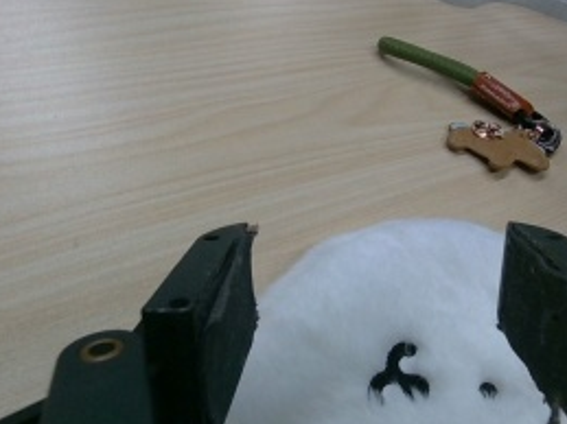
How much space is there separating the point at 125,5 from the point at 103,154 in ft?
0.422

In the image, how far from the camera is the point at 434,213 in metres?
0.213

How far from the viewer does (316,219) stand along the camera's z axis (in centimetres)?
19.9

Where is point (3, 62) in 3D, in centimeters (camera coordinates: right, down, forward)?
(-12.7, -6.9, 23.5)

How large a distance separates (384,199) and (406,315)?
0.263 feet

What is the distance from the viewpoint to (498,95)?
0.270 m

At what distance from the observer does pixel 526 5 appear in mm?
402

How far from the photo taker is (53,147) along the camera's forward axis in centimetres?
20.3

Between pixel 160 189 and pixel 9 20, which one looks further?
pixel 9 20

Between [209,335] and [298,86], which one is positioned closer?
[209,335]

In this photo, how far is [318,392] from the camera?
0.124 metres

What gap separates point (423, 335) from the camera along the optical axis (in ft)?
0.459

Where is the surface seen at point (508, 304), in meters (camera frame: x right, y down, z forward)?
(0.047, 0.019, 0.093)

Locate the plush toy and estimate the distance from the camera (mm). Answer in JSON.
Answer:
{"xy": [423, 344], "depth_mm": 138}

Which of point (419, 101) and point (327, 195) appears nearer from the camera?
point (327, 195)

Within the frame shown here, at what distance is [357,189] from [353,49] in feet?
0.413

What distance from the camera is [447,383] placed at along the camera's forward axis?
0.428 ft

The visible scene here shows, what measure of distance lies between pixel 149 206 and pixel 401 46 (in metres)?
0.189
